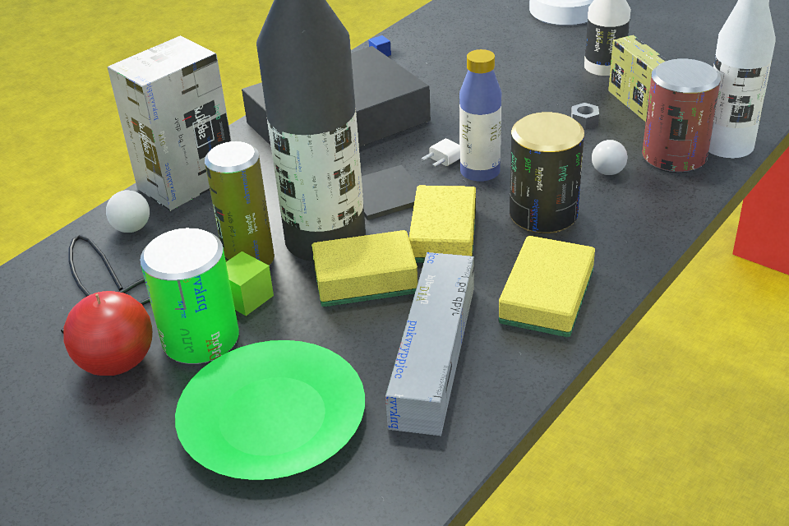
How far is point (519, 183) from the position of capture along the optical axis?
1072 millimetres

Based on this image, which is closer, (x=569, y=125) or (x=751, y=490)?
(x=569, y=125)

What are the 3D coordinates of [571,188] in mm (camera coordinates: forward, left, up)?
(1067, -184, 77)

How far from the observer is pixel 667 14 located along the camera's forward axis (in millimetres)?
1492

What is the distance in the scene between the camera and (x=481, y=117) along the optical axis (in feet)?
3.701

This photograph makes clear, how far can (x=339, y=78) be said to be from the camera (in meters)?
0.962

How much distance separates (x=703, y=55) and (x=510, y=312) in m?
0.611

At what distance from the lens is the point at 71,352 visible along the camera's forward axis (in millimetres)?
925

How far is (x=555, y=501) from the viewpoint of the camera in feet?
6.368

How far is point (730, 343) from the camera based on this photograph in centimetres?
225.2

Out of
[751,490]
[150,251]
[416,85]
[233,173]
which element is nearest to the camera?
[150,251]

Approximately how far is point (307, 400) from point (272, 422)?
3.8 centimetres

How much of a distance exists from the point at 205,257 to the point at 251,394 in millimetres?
129

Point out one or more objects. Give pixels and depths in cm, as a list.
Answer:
- block (249, 282): 100.1 cm
- sponge (443, 221): 107.1 cm

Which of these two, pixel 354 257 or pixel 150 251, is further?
pixel 354 257

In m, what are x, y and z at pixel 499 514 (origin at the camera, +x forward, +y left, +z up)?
(1.925, -0.196, -0.470)

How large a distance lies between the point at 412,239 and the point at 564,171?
0.169m

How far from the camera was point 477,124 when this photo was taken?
1.134 metres
